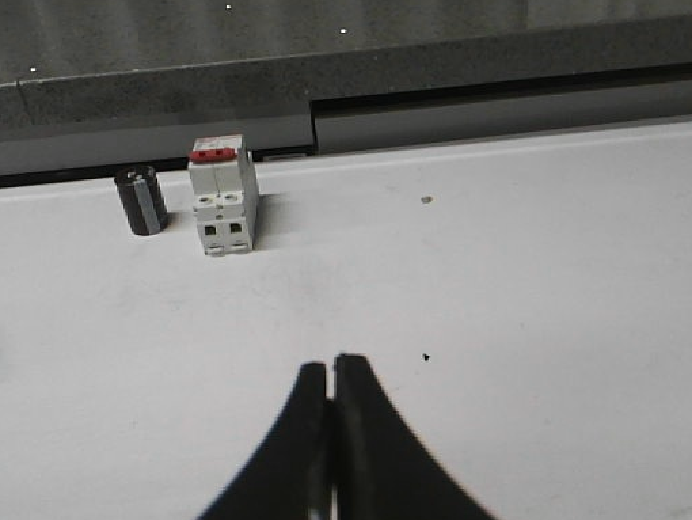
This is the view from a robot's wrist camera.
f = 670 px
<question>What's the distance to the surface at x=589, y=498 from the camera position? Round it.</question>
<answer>Measured from the camera, the surface at x=589, y=498 is 30 centimetres away.</answer>
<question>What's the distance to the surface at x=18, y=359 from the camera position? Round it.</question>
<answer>Measured from the camera, the surface at x=18, y=359 is 41 centimetres away.</answer>
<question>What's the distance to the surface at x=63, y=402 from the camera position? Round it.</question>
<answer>Measured from the camera, the surface at x=63, y=402 is 38 centimetres away.</answer>
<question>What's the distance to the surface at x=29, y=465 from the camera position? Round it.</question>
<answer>Measured from the camera, the surface at x=29, y=465 is 34 centimetres away.</answer>
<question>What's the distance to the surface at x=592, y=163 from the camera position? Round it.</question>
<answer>Measured from the camera, the surface at x=592, y=163 is 53 centimetres away.</answer>
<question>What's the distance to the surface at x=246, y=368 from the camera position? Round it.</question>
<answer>Measured from the camera, the surface at x=246, y=368 is 38 centimetres away.</answer>
